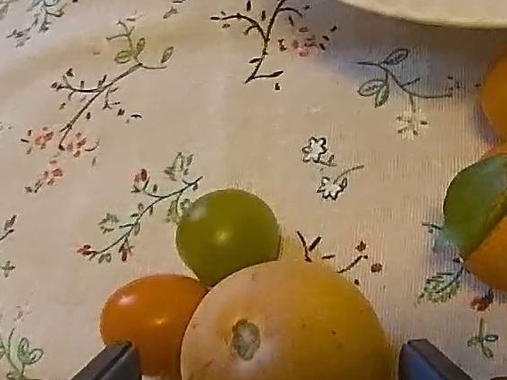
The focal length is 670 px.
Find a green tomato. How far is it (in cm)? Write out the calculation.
Location: (227, 233)
Endpoints: (177, 253), (272, 212)
Size in the image = sqrt((272 - 177)^2 + (253 - 212)^2) = 103 px
Actual size ≈ 3.0 cm
Depth = focal length * actual size / size in the image = 670 * 3.0 / 103 = 19.5 cm
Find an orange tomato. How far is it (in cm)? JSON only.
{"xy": [149, 317], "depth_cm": 18.2}
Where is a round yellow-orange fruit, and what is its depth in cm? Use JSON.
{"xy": [282, 360], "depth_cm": 14.5}
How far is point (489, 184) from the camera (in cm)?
14.4
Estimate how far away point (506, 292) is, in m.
0.155
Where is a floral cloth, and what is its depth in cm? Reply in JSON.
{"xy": [94, 94], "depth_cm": 26.4}
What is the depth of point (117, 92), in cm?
25.9
